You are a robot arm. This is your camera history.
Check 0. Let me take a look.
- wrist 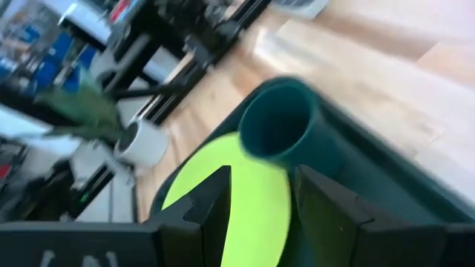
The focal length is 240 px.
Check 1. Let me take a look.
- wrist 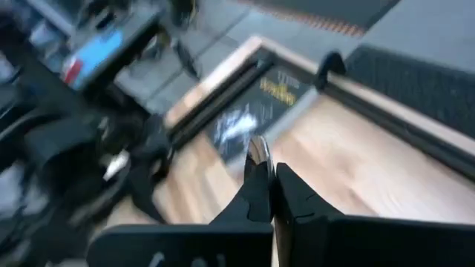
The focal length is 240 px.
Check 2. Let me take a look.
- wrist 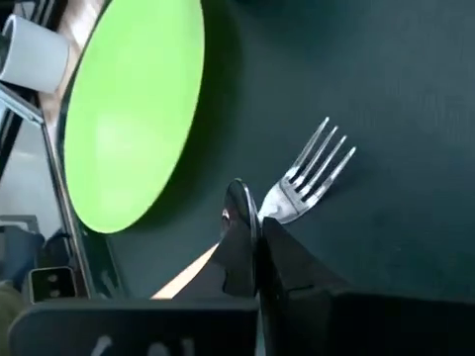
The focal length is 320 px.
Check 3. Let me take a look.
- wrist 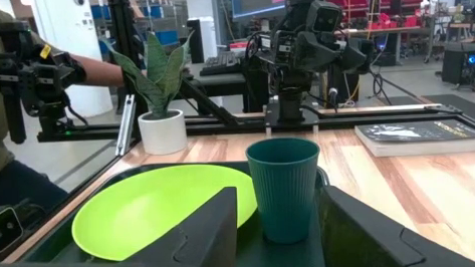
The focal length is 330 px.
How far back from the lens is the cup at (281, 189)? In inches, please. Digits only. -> 13.2
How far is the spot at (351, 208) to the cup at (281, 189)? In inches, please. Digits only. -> 10.1
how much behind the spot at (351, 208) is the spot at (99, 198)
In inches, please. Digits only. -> 15.3
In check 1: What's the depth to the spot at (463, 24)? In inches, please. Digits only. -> 51.4
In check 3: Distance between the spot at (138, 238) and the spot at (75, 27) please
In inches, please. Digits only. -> 159.7
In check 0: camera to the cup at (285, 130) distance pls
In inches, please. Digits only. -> 11.2
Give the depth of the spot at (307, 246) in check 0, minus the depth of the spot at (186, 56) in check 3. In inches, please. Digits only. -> -15.1
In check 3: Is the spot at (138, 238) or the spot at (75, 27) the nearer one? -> spot at (138, 238)
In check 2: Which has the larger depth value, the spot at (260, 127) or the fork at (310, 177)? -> spot at (260, 127)
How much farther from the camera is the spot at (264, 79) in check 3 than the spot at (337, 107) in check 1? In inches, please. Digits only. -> 29.1
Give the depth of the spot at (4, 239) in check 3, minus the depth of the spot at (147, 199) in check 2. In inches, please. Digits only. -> 5.6
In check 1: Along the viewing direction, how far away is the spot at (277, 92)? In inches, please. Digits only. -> 18.8
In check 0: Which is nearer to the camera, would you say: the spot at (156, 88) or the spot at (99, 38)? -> spot at (156, 88)
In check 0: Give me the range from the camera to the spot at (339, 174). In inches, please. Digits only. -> 10.6
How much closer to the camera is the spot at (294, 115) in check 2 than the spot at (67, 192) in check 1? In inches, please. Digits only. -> 1.3
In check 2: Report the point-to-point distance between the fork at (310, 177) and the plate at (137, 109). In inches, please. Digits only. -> 7.8
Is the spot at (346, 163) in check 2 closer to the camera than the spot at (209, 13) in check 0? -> yes
